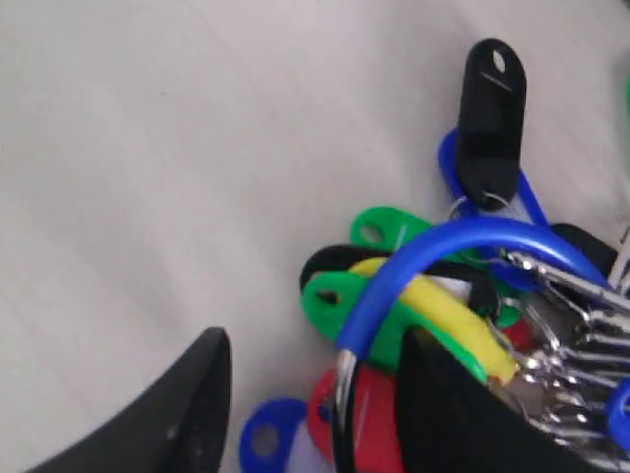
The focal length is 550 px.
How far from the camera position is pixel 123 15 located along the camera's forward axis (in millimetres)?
154

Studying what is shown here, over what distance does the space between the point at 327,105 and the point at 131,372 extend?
8.7 cm

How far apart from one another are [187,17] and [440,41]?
0.242 ft

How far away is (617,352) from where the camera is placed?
0.387 feet

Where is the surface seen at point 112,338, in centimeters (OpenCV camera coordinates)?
(-4.9, 2.5, 13.6)

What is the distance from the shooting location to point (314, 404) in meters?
0.121

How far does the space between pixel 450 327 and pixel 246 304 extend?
54 mm

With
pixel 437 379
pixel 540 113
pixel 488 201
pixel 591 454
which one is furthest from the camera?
pixel 540 113

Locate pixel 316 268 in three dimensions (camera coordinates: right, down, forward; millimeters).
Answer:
(0, 8, 135)

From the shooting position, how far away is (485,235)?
0.110 meters

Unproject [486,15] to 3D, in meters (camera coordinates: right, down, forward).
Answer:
(0.052, -0.067, 0.165)

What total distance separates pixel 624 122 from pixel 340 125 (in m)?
0.085

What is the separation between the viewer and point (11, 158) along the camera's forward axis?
0.469 ft

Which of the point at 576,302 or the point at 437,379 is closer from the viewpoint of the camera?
the point at 437,379

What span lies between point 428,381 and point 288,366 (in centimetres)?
5.0

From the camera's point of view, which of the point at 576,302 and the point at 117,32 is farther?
the point at 117,32

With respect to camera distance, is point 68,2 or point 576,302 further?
point 68,2

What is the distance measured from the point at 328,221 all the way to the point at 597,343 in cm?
6.9

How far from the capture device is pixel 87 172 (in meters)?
0.144

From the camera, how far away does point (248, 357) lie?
0.451 feet

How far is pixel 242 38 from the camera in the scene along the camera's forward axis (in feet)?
0.512

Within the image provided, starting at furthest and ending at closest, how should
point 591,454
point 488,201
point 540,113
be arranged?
point 540,113
point 488,201
point 591,454

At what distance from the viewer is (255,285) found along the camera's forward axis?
14.2cm
